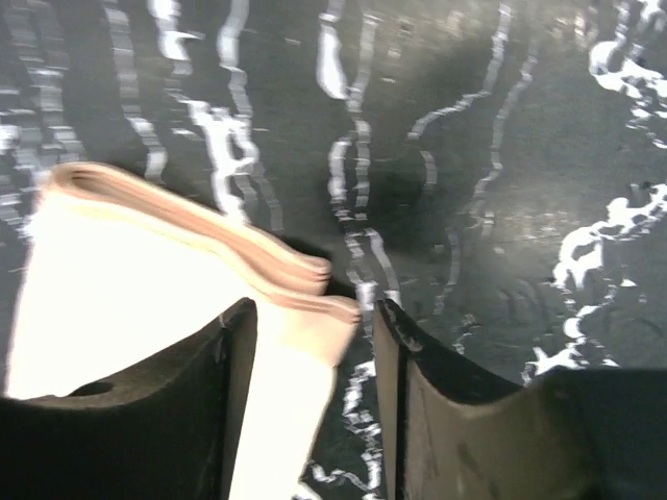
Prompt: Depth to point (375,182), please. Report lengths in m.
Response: 0.192 m

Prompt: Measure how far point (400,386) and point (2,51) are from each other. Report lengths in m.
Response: 0.238 m

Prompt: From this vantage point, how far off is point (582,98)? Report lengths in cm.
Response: 16.3 cm

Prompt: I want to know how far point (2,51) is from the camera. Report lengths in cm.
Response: 21.1 cm

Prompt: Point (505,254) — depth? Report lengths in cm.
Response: 19.0 cm

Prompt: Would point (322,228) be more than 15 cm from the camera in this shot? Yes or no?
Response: yes

